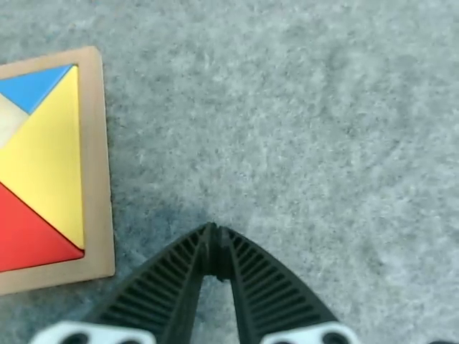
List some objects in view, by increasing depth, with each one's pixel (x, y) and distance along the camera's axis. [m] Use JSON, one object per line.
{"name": "red triangle block", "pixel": [27, 240], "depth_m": 0.146}
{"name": "wooden puzzle tray", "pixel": [56, 228], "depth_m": 0.146}
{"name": "yellow triangle block", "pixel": [40, 164], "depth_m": 0.155}
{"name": "blue triangle block", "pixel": [27, 91], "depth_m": 0.168}

